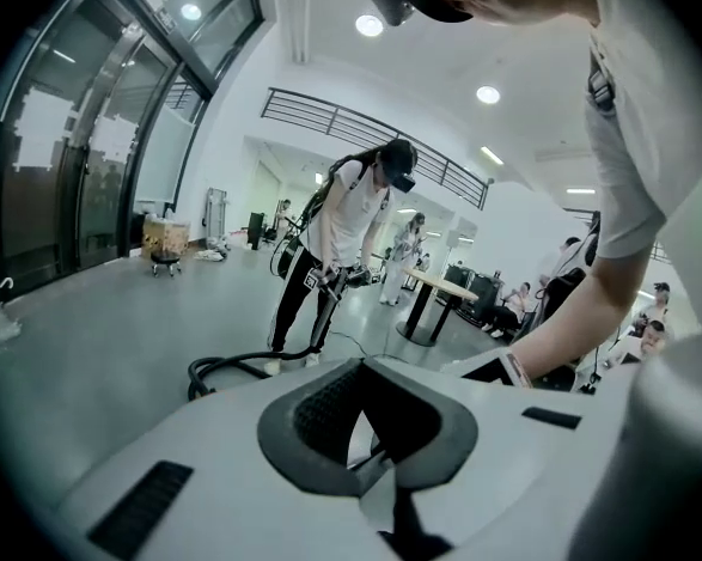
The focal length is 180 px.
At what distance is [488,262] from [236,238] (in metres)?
6.25

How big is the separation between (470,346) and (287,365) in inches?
102.87

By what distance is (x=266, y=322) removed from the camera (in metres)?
1.62

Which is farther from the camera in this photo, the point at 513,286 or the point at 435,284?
the point at 513,286

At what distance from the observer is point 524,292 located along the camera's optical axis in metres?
2.72

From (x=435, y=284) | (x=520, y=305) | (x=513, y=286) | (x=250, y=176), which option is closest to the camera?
(x=435, y=284)

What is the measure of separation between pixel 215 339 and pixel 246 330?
279 millimetres

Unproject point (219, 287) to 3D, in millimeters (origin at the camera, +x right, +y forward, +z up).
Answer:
(-1528, 1856, -91)

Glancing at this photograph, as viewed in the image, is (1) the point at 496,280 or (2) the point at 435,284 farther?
(1) the point at 496,280

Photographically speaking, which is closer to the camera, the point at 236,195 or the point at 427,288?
the point at 427,288

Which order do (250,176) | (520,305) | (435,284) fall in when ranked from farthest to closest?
(250,176)
(520,305)
(435,284)

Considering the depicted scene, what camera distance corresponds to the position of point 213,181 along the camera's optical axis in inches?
101.60

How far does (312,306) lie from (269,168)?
564.8 cm

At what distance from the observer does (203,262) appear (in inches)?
89.61

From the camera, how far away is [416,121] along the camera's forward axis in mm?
3561

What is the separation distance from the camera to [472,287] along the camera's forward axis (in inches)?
142.98

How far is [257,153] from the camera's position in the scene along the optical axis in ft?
12.92

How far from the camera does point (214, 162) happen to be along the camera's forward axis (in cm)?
237.9

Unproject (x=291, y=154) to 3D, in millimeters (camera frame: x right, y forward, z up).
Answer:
(-1538, 3885, 3149)

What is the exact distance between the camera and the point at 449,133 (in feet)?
12.36

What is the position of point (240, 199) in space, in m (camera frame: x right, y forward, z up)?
(-2.853, 4.032, 2.071)

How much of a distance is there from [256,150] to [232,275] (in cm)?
370.9

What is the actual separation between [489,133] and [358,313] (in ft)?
21.23
